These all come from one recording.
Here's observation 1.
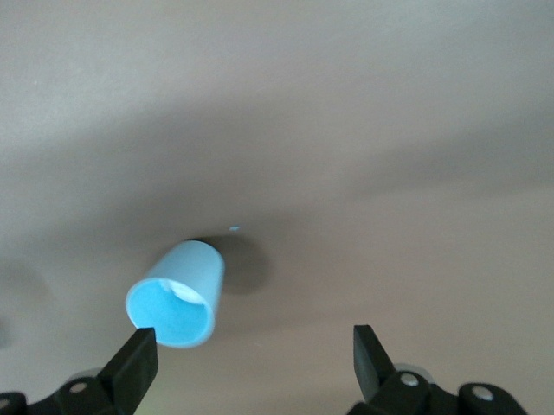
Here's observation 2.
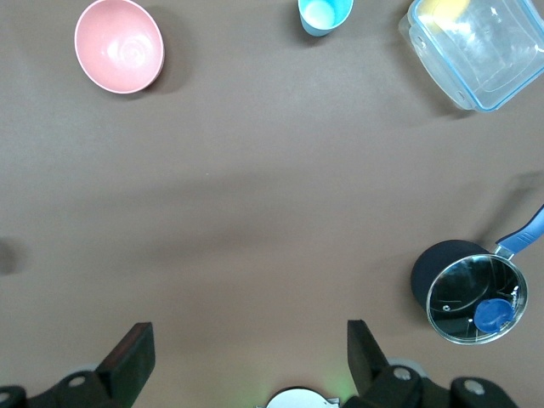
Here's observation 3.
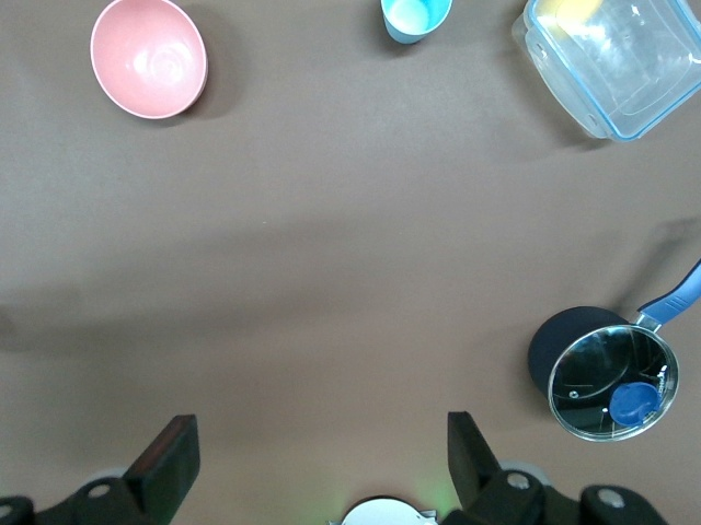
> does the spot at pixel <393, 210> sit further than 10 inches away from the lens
yep
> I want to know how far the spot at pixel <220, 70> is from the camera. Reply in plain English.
The spot at pixel <220, 70> appears at a camera distance of 21.4 inches.
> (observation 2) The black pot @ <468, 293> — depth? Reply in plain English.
Judging by eye, the black pot @ <468, 293> is 23.9 inches from the camera.
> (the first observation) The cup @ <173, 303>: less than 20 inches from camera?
yep
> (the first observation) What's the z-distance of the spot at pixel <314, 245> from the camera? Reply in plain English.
The camera's distance to the spot at pixel <314, 245> comes out to 13.3 inches.
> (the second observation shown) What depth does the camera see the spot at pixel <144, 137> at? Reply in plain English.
From the lens, the spot at pixel <144, 137> is about 22.9 inches away.
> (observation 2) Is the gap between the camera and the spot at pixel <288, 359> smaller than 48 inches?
yep
